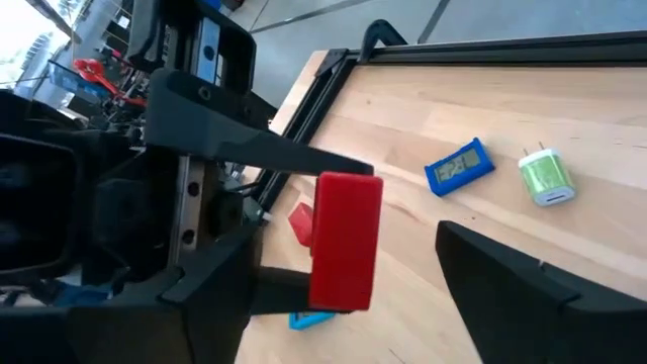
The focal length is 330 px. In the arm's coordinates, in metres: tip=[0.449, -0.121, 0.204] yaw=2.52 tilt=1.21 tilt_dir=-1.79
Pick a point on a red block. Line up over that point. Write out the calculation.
Red block: pixel (344, 241)
Spot straight below the gripper: (561, 340)
Offset right in the image ≈ 0.013 m (measured in the arm's xy plane; from this camera angle, the point appears left of the landing spot)
Offset up in the image ≈ -0.014 m (measured in the arm's xy plane; from this camera angle, the point appears above the landing spot)
Image right, in the arm's axes = (cos(yaw), sin(yaw)) = (cos(2.52), sin(2.52)) = (-0.813, 0.582)
Image up, in the arm's axes = (-sin(yaw), cos(yaw)) = (-0.582, -0.813)
Move = offset right · image right + offset up · image up = 0.013 · (-0.813, 0.582) + (-0.014) · (-0.582, -0.813) = (-0.002, 0.019) m
Goal = tip + move = (0.449, -0.121) + (-0.002, 0.019) = (0.447, -0.102) m
Distance to move = √((-0.002)² + 0.019²) = 0.019 m
Lined up before the move (within 0.02 m)? 0.019 < 0.02, so yes
